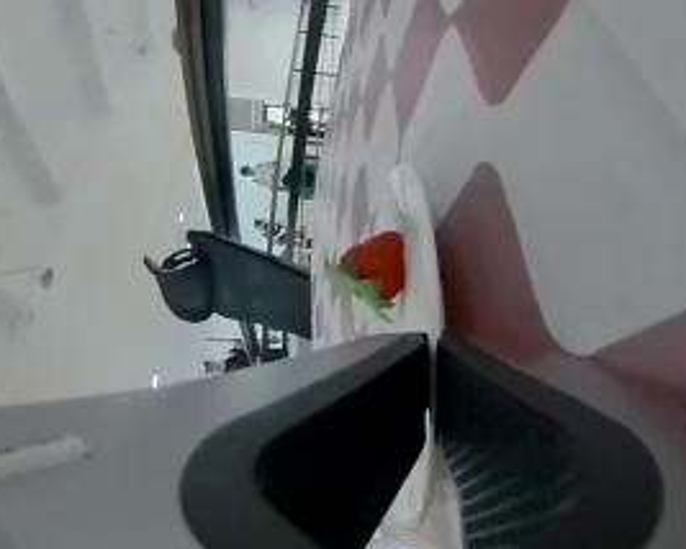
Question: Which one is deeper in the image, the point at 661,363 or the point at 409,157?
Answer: The point at 409,157, by depth.

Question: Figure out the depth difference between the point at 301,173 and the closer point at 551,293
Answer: That's about 37.1in.

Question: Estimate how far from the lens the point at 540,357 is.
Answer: Around 3.8in.

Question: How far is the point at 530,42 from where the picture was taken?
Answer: 3.4in.

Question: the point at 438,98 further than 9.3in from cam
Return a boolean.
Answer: false

